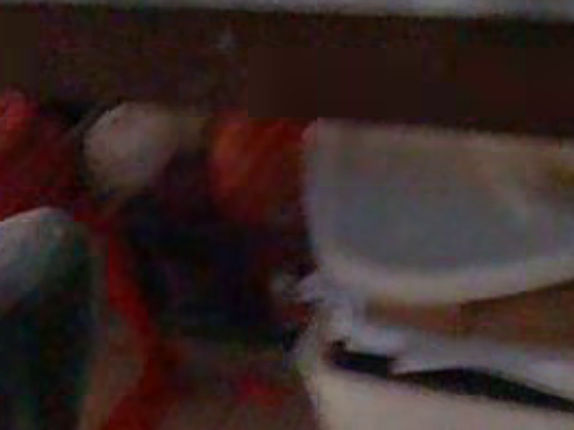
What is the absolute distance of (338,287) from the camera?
2.908 ft

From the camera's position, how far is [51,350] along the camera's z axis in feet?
0.28

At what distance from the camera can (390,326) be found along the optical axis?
852mm

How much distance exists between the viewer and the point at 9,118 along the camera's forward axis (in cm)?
86.4

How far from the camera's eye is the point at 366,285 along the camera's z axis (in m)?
0.85

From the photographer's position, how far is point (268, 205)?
3.533 ft

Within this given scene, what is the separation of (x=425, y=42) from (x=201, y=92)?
123 mm

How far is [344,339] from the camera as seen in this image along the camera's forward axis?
2.846 feet

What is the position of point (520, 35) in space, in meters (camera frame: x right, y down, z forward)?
(0.101, -0.077, 0.371)

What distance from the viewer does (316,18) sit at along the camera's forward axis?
396 millimetres

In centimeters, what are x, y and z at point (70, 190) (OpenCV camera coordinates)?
(-22.1, -2.6, 90.9)

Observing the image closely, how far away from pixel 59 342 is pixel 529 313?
2.676 ft

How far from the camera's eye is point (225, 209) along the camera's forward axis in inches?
43.69

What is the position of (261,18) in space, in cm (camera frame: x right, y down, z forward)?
(-1.1, -9.1, 40.6)
